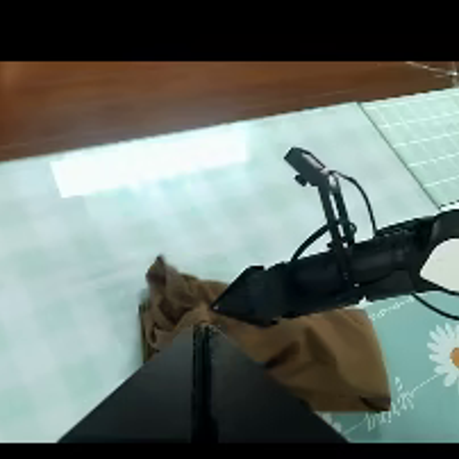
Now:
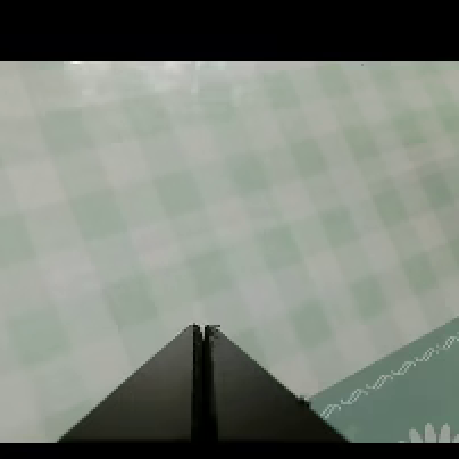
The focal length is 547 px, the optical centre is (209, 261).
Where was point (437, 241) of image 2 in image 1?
hidden
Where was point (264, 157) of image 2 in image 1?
[156, 222]
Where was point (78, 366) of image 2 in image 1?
[15, 364]
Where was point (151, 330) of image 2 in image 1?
[69, 339]
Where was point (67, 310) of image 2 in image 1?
[7, 327]
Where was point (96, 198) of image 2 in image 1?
[29, 254]
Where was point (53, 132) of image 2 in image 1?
out of view
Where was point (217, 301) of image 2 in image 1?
[120, 319]
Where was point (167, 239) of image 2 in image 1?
[81, 279]
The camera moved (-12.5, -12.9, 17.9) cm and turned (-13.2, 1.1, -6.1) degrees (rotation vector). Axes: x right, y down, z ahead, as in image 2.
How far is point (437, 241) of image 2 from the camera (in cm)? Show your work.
In image 1: hidden, so can't triangulate
Depth by eye ≈ 60.1 cm
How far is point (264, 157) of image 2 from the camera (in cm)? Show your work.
In image 1: (156, 222)
Lens distortion: small
With the camera's turn undone = (156, 222) rotated by (13.2, -1.1, 6.1) degrees = (154, 84)
Parallax in x = 154 - 264 = -110 px
Pixels from centre = 154 - 209 = -55 px
Depth = (focal length × move right - pixels from centre × move ahead) / parallax = (547 × (-12.5) - (-55) × 17.9) / (-110) = (-6837.5 - (-984.5)) / (-110) = -5853 / (-110) = 53.2 cm
